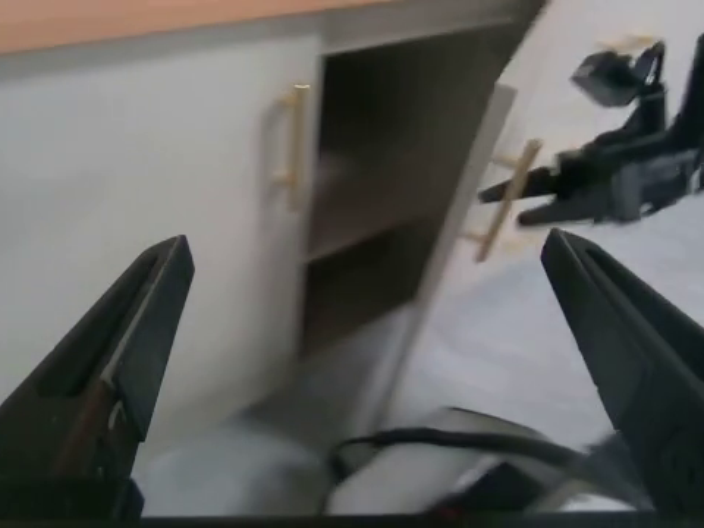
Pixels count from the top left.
The surface at x=62, y=253 appears at a camera distance of 15.0 inches.
The surface at x=508, y=38 appears at a camera distance of 25.7 inches.
The surface at x=348, y=405 appears at a camera distance of 37.3 inches.
The surface at x=191, y=433 appears at a camera distance of 29.2 inches.
The surface at x=216, y=484 appears at a camera distance of 31.6 inches.
The surface at x=323, y=207 appears at a camera distance of 27.9 inches.
